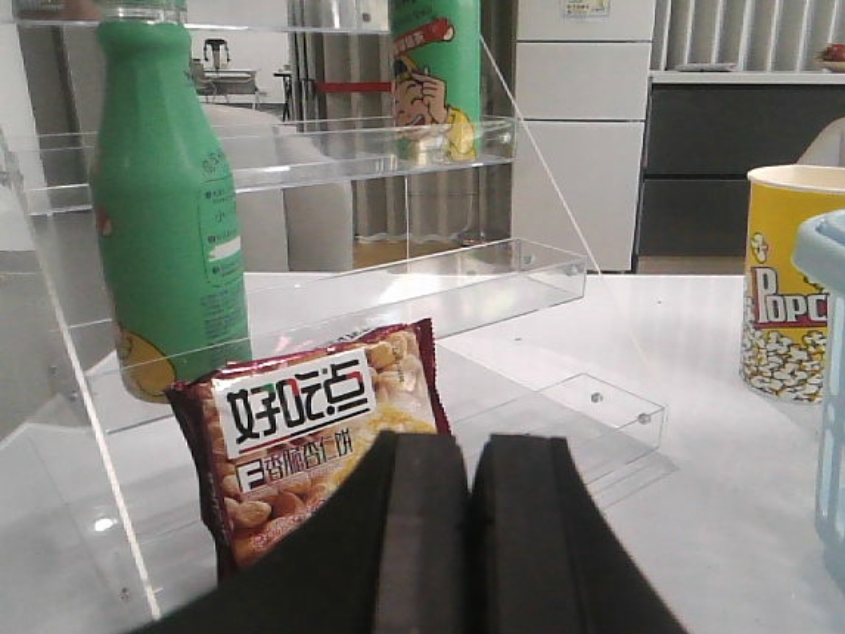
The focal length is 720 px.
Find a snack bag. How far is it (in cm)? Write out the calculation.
Pixel: (276, 428)
Edges: (199, 479), (441, 409)
Size in pixels = sqrt((441 - 199)**2 + (479 - 409)**2) = 252 px
True size ~ 13.3 cm
Depth = focal length * true size / size in pixels = 720 * 13.3 / 252 = 38.0 cm
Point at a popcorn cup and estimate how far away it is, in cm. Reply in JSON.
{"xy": [785, 305], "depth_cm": 57.0}
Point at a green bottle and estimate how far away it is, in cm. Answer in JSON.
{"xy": [162, 177], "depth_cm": 33.3}
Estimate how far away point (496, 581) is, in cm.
7.6
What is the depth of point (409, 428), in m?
0.393
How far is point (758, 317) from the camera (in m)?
0.593
